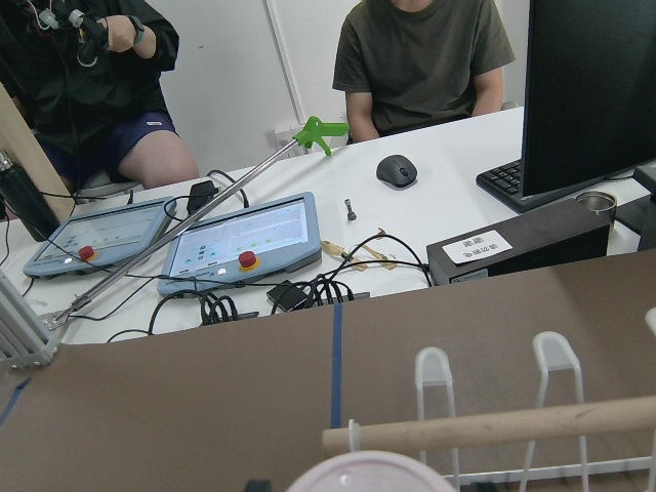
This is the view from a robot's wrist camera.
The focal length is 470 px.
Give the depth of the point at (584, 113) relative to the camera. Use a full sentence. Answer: Looking through the camera, the point at (584, 113) is about 54.0 cm away.
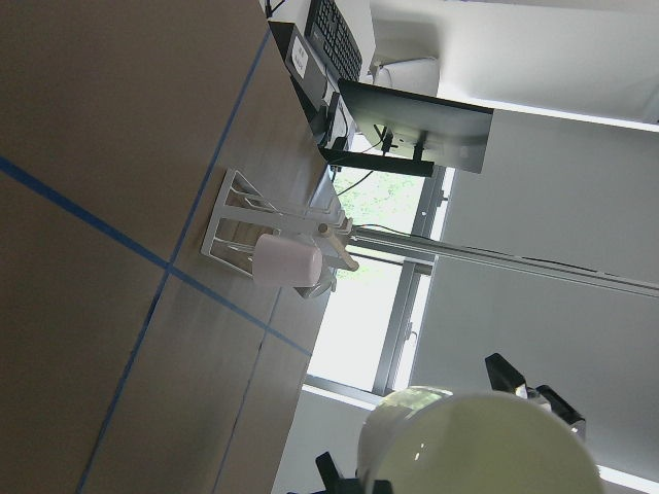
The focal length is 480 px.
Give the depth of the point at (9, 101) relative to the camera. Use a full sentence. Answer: Looking through the camera, the point at (9, 101) is about 37.0 cm away.
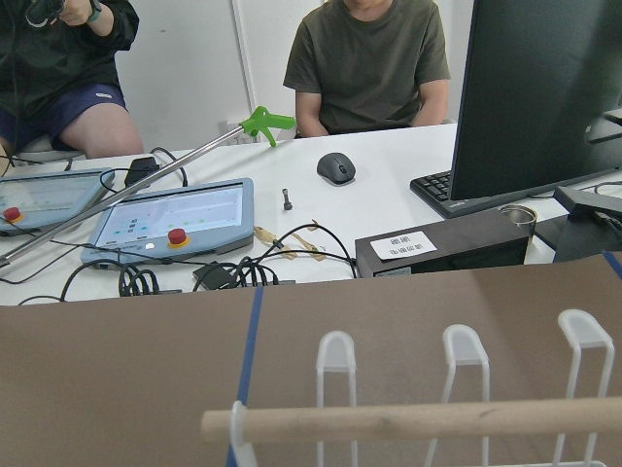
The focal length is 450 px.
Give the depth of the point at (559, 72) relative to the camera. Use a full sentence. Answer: Looking through the camera, the point at (559, 72) is about 50.3 cm away.
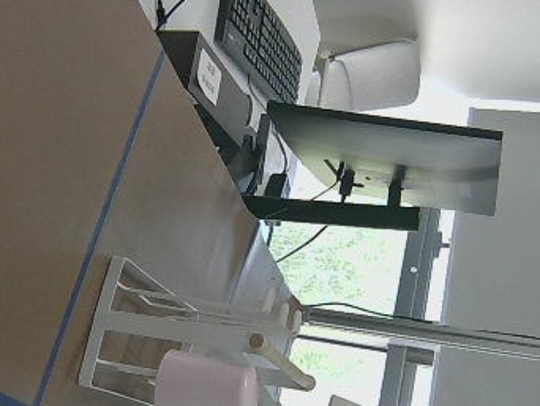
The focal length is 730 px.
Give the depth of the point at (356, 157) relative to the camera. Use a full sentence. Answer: Looking through the camera, the point at (356, 157) is about 114.4 cm away.
